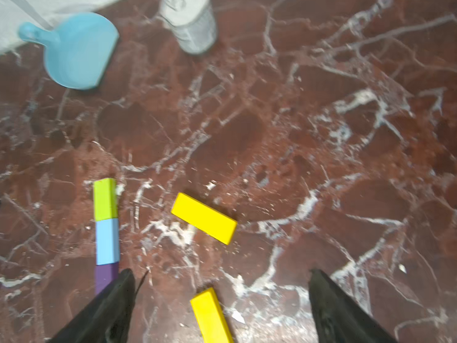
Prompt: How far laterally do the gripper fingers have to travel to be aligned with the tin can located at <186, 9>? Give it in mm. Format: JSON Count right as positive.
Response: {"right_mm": -53}

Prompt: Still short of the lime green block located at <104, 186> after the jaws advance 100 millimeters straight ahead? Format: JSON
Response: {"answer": true}

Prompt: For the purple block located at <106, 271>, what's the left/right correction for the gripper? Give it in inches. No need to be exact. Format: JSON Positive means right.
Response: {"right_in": -7}

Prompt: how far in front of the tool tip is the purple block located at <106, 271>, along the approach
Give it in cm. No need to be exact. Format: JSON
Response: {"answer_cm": 14}

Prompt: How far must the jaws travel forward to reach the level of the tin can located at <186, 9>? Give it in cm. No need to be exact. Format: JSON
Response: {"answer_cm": 30}

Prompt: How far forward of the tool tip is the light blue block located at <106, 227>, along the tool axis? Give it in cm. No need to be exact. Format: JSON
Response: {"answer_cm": 18}

